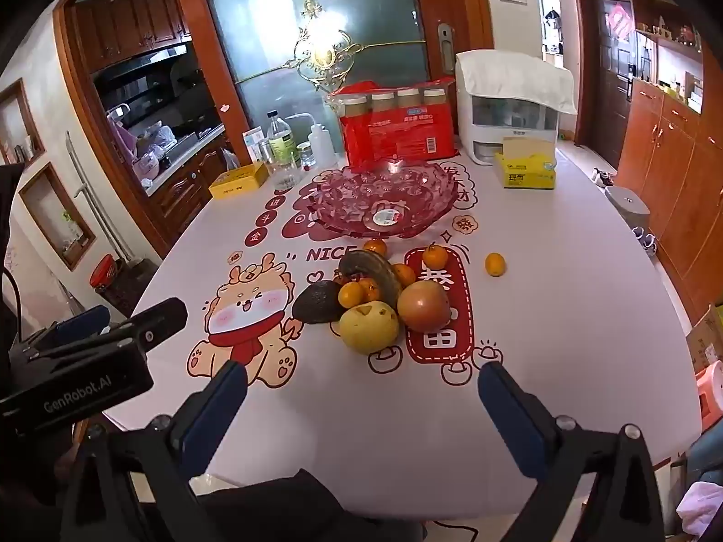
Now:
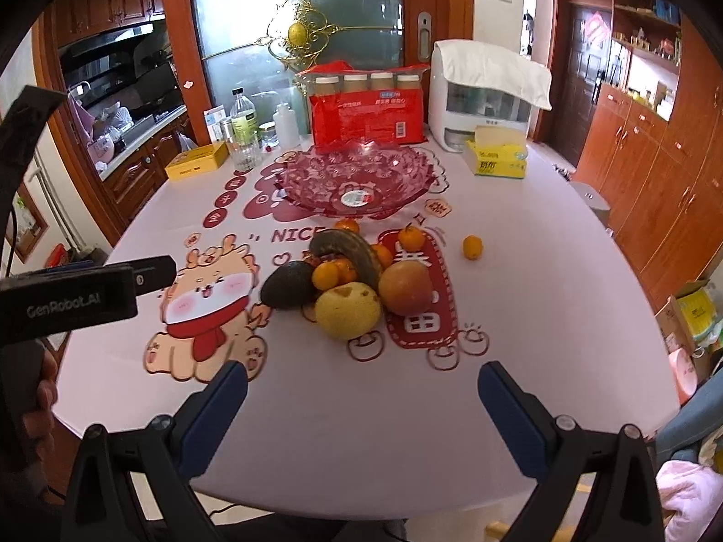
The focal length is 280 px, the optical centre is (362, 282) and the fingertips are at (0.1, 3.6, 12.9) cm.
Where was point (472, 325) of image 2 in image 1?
[487, 342]
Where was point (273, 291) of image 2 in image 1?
[302, 307]
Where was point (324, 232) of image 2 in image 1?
[352, 253]
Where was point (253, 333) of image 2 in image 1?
[285, 344]
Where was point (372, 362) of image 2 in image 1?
[390, 375]
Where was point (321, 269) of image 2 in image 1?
[346, 288]
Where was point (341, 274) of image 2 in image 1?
[365, 292]
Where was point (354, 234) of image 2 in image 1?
[378, 255]
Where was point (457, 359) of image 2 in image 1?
[470, 374]
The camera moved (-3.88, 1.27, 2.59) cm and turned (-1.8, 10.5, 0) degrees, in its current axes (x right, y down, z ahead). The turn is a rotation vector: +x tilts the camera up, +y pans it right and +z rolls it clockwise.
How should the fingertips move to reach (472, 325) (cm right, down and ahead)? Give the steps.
In image 1: (487, 342)
Lens distortion: too large to triangulate
Depth ≈ 33.4 cm
Right of the camera ≈ 13.9 cm
Down from the camera ≈ 5.5 cm
Offset = (right, down, depth) - fingertips = (13.9, 5.5, 33.4) - (0.1, 3.6, 12.9) = (13.8, 1.9, 20.5) cm
Between the fingers? no
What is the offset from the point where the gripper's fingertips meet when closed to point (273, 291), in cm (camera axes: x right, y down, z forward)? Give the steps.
In image 1: (302, 307)
Lens distortion: too large to triangulate
Depth ≈ 33.6 cm
Right of the camera ≈ -11.1 cm
Down from the camera ≈ 1.1 cm
Offset = (right, down, depth) - fingertips = (-11.1, 1.1, 33.6) - (0.1, 3.6, 12.9) = (-11.2, -2.5, 20.7) cm
Between the fingers? no
